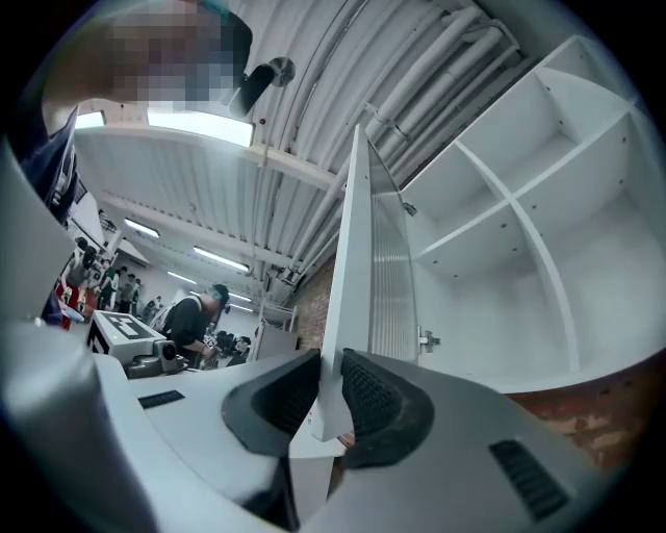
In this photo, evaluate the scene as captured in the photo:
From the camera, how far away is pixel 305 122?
1.074 m

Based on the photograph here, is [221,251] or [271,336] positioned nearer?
[271,336]

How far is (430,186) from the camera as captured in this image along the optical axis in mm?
498

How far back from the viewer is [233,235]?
2.633 m

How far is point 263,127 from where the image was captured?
1111mm

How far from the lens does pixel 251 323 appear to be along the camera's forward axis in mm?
4303

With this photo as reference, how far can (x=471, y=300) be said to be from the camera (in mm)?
400

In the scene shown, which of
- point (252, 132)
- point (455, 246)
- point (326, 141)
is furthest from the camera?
point (326, 141)

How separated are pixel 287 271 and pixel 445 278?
2483 millimetres

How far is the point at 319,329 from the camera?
1612 mm

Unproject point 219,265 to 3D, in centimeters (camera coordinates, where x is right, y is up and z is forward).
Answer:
(-284.2, 4.7, 338.2)

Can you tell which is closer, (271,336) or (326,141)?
(326,141)

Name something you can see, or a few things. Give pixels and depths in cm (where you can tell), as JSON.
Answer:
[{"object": "small metal fitting", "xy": [426, 338], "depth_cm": 29.9}, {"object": "white cabinet door", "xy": [353, 261]}]

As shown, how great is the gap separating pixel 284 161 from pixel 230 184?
98.9cm

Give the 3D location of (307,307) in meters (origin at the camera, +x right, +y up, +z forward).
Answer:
(-0.404, -0.605, 2.330)

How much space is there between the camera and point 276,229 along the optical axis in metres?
2.375

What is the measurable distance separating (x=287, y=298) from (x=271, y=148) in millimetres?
3417

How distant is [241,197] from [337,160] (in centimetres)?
138.4
